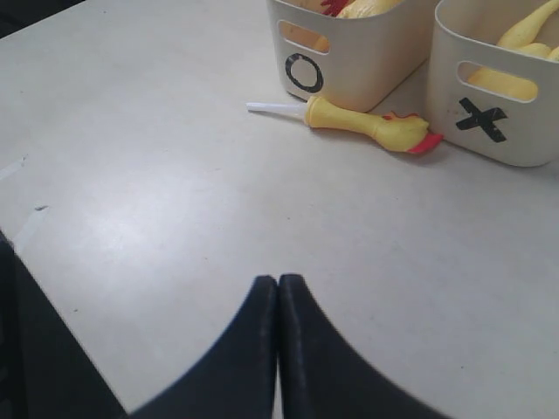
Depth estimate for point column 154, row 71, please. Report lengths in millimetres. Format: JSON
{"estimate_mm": 699}
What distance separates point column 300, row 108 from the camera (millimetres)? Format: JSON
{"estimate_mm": 584}
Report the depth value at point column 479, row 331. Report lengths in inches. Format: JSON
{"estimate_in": 14.8}
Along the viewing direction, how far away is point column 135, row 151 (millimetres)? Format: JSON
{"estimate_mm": 576}
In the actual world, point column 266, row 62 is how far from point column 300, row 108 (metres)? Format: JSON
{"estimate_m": 0.142}
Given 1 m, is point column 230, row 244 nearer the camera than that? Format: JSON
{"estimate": true}
